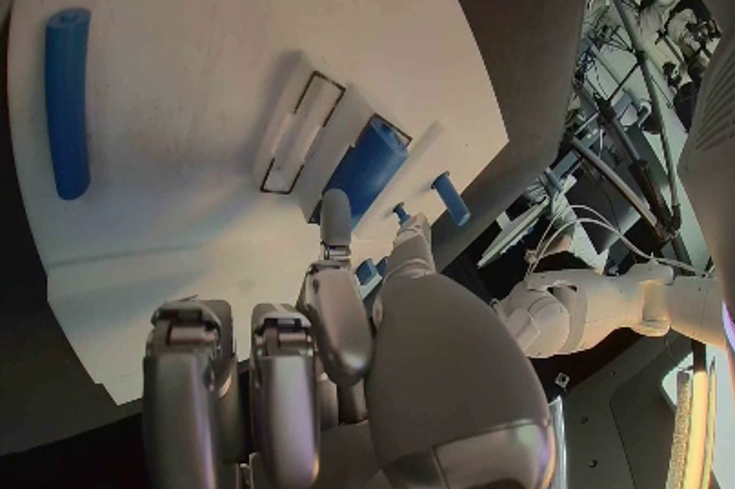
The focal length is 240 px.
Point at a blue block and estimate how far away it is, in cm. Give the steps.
Pixel: (366, 169)
Opposite edges: (345, 155), (385, 185)
Size in the image = sqrt((385 - 345)**2 + (185 - 155)**2) = 50 px
True size ~ 2.5 cm
Distance = focal length * true size / size in the image = 240 * 2.5 / 50 = 12.0 cm
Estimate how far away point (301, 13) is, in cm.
6.9
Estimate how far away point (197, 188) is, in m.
0.097
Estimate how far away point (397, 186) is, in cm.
19.8
